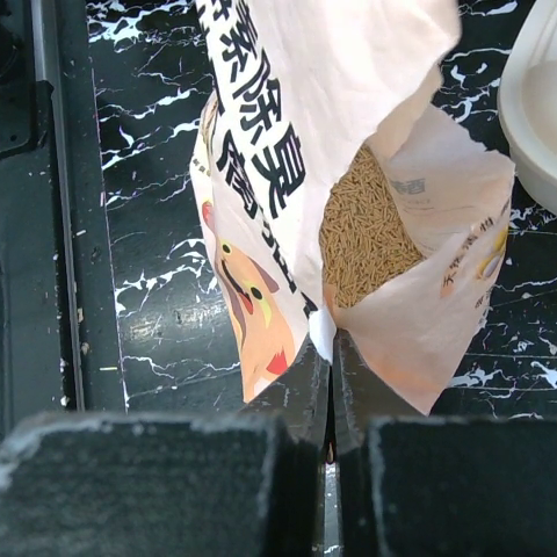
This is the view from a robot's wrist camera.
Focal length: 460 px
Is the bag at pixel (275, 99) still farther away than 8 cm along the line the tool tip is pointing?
no
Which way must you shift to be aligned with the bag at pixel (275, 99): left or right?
It's left for the bag at pixel (275, 99).
